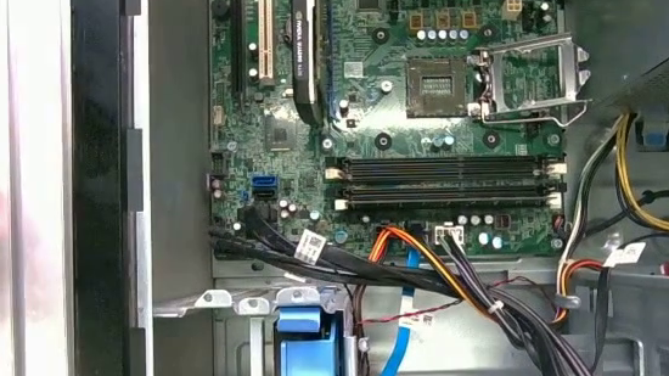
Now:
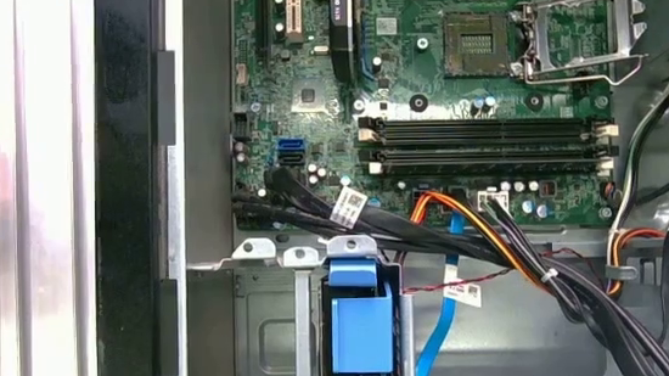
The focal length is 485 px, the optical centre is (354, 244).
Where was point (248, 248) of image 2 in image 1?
[208, 299]
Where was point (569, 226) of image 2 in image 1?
[524, 255]
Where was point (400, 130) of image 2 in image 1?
[365, 168]
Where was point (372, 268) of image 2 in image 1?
[316, 316]
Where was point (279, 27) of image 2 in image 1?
[252, 72]
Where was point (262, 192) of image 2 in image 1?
[237, 226]
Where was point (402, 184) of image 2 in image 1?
[366, 218]
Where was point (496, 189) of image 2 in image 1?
[453, 223]
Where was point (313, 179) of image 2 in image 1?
[284, 214]
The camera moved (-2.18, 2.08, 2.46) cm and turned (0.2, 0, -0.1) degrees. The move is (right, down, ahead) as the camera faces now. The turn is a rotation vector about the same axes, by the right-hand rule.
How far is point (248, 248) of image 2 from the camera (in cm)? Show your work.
In image 1: (208, 299)
Lens distortion: small
Without the rotation = (208, 299) rotated by (-0.2, 0, 0.1) degrees = (208, 300)
Shift in y = 300 - 248 = 52 px
Pixels from centre = 300 - 244 = 56 px
Depth = (focal length * move down - pixels from centre * move ahead) / shift = (485 * 2.08 - 56 * 2.46) / 52 = (1008.8 - 137.76) / 52 = 871.04 / 52 = 16.8 cm
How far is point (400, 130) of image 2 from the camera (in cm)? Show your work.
In image 1: (365, 168)
Lens distortion: small
Without the rotation = (365, 168) rotated by (-0.2, 0, 0.1) degrees = (365, 170)
Shift in y = 170 - 130 = 40 px
Pixels from centre = 170 - 244 = -74 px
Depth = (focal length * move down - pixels from centre * move ahead) / shift = (485 * 2.08 - (-74) * 2.46) / 40 = (1008.8 - (-182.04)) / 40 = 1190.84 / 40 = 29.8 cm
